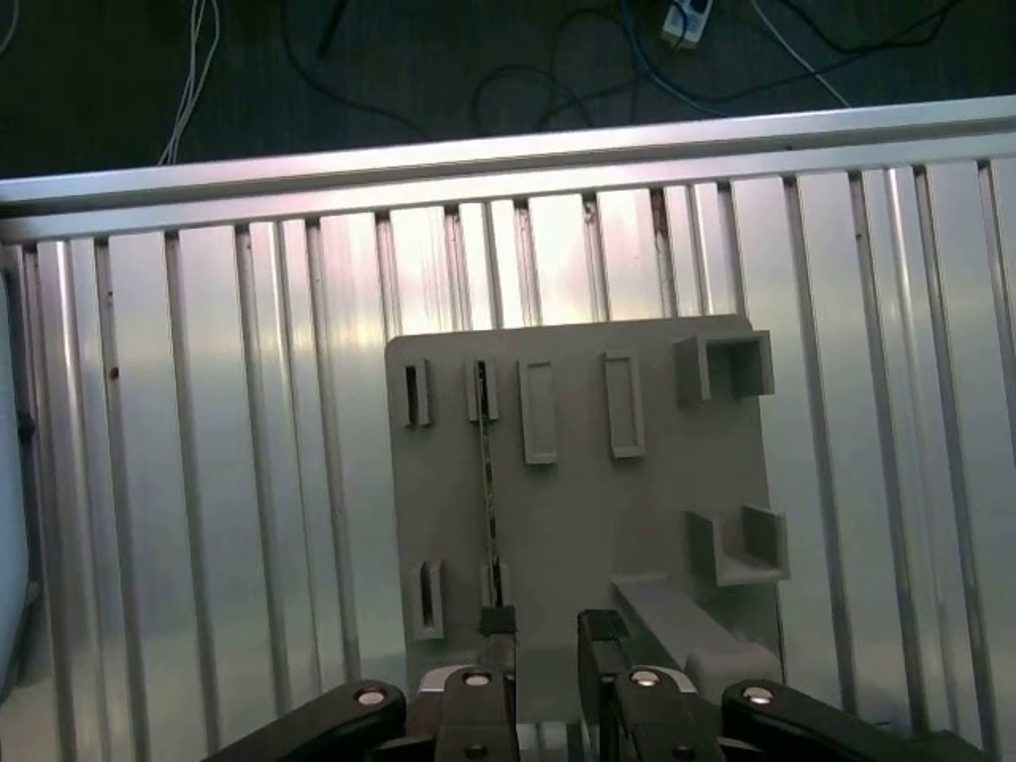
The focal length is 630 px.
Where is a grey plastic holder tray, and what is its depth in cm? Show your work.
Position in the image: (626, 429)
Edge pixels: (398, 516), (766, 489)
Apparent size = √((766 - 398)² + (516 - 489)²) = 369 px
Physical size ≈ 20.4 cm
Depth = focal length · physical size / apparent size = 630 · 20.4 / 369 = 34.8 cm
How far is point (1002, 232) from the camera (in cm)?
36.6
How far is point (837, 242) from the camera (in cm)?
36.5
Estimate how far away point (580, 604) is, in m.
0.344
